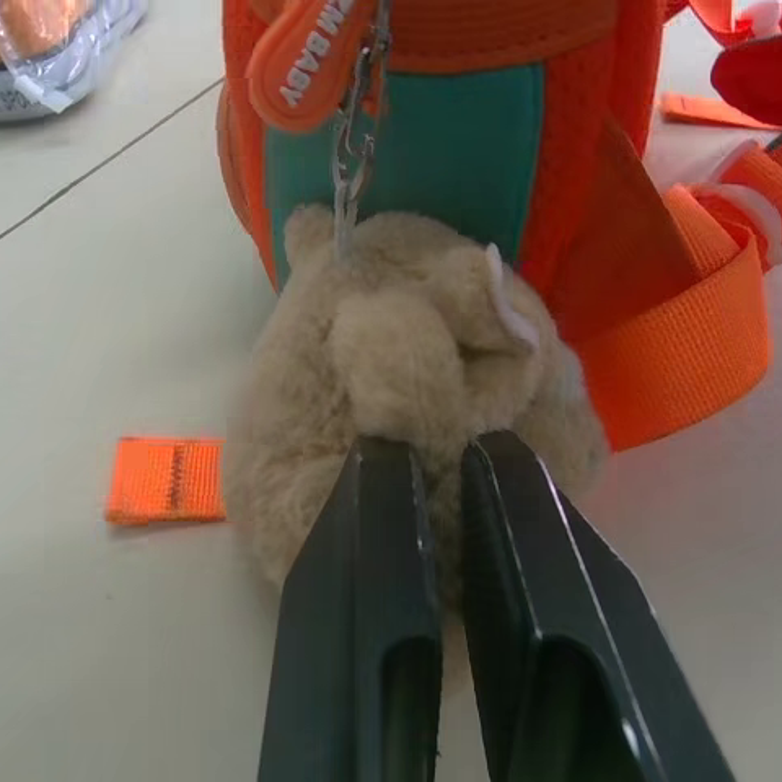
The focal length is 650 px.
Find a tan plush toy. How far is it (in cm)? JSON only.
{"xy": [412, 342], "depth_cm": 9.0}
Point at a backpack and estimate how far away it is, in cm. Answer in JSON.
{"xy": [510, 114], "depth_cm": 10.6}
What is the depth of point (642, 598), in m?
0.063
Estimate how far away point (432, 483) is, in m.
0.083
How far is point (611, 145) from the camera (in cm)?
11.5
